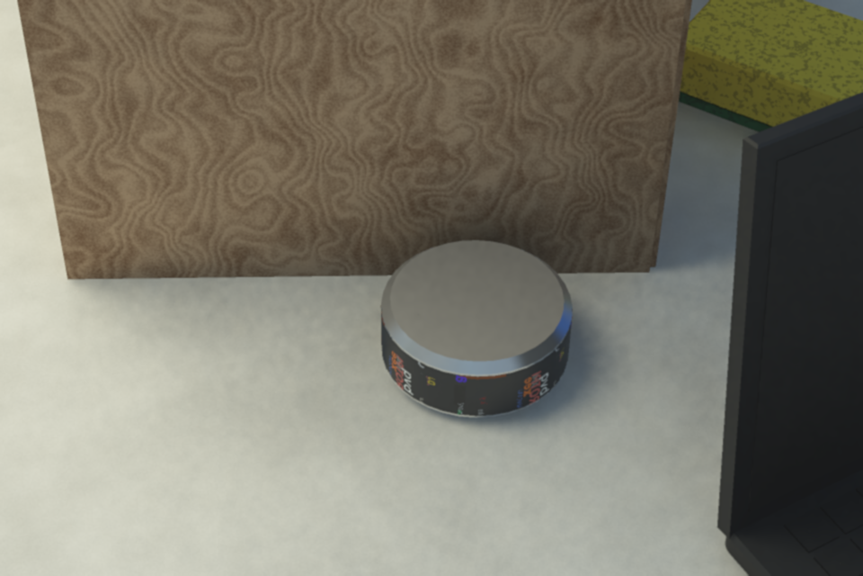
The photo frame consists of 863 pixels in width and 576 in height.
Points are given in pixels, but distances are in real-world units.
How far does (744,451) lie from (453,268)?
169 mm

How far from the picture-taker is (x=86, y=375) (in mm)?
787

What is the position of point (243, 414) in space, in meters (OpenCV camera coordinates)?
(-0.083, 0.056, 0.772)

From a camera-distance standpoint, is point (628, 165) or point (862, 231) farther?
point (628, 165)

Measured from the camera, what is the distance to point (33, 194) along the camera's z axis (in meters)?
0.88

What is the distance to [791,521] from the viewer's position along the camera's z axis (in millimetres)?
715

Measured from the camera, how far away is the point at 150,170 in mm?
788

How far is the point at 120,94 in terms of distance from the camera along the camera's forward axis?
758mm

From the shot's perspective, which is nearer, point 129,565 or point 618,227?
point 129,565

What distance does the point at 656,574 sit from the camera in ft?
2.33

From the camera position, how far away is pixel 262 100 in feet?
2.50

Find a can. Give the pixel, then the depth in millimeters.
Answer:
(475, 328), 762 millimeters

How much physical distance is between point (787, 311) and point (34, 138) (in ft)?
1.42

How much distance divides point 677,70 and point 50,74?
27.0cm

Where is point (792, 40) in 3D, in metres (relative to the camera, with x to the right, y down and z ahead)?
(0.188, -0.129, 0.915)

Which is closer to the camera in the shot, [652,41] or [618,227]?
[652,41]

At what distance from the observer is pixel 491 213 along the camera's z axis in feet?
2.66

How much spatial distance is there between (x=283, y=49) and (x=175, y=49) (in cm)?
4.6
